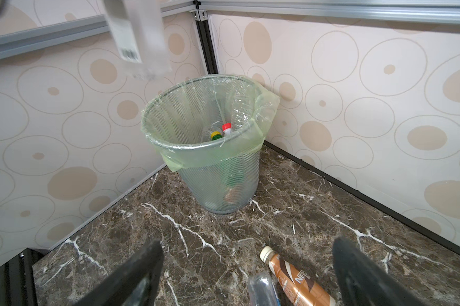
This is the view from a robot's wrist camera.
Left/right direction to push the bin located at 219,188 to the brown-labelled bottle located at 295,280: right.
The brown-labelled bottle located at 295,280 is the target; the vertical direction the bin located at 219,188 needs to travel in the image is down.
